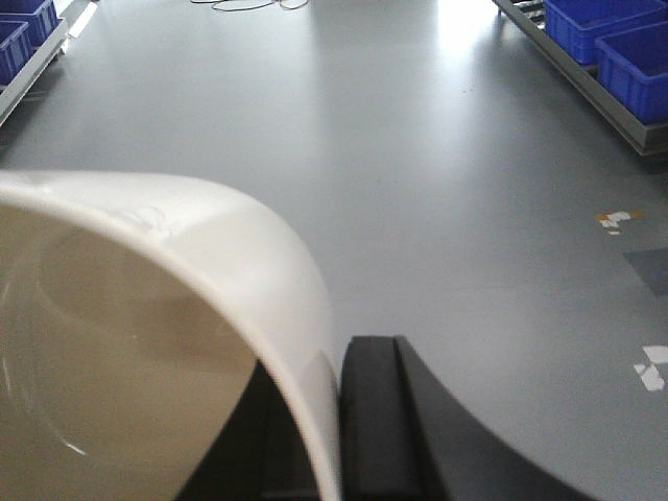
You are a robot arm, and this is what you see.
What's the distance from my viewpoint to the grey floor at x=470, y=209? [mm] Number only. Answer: 1657
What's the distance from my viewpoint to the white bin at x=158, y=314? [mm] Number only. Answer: 159
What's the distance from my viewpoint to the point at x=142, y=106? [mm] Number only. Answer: 2422
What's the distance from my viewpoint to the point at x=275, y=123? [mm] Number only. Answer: 2191
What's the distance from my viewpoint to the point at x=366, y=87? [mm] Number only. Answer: 2373
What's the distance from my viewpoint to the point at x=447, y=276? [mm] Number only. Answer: 1447
